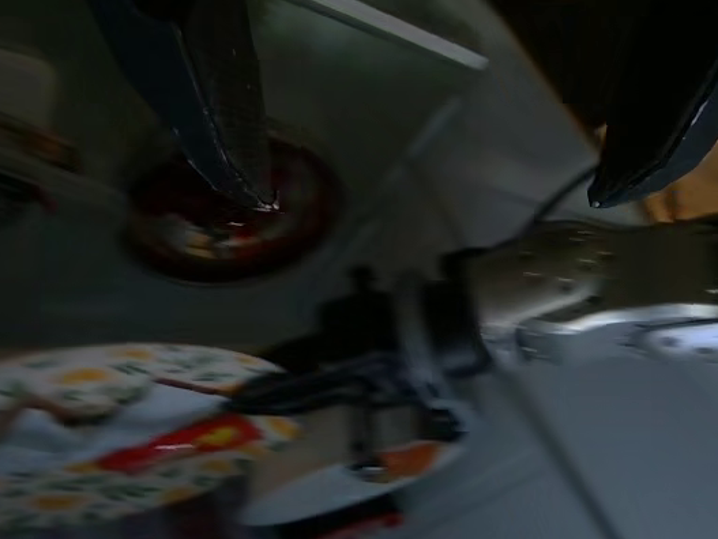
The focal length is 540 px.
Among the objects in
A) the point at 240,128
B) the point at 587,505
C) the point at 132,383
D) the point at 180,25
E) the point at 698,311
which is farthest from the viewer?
the point at 587,505

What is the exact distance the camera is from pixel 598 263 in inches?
8.63

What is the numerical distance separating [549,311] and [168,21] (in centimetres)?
19.5

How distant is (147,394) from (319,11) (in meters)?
0.316

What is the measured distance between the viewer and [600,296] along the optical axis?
21.5 cm

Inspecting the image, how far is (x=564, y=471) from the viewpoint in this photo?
38.7cm

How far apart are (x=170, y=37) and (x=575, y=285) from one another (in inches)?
7.67

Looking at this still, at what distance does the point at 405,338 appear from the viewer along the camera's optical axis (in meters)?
0.251

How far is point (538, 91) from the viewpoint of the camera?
1.408 feet

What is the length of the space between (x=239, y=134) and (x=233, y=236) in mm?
385

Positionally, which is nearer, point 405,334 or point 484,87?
point 405,334

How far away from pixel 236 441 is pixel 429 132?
34.2cm

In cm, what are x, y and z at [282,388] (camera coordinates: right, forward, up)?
(-4.0, 28.5, -6.3)

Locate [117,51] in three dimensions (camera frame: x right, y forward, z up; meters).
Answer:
(-0.031, 0.069, 0.028)

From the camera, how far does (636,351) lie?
0.223 metres

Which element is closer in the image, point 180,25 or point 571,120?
point 180,25

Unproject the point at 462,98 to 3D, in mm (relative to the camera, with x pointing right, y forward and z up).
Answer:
(97, 496, 159)

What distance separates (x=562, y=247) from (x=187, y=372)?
191 mm

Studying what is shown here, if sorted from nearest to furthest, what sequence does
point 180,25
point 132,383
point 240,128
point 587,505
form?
point 180,25 < point 240,128 < point 132,383 < point 587,505

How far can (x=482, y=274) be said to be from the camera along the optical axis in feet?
0.797

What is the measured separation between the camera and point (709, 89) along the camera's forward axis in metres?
0.070

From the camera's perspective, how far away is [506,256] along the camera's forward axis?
0.240 metres

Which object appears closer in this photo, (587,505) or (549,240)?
(549,240)
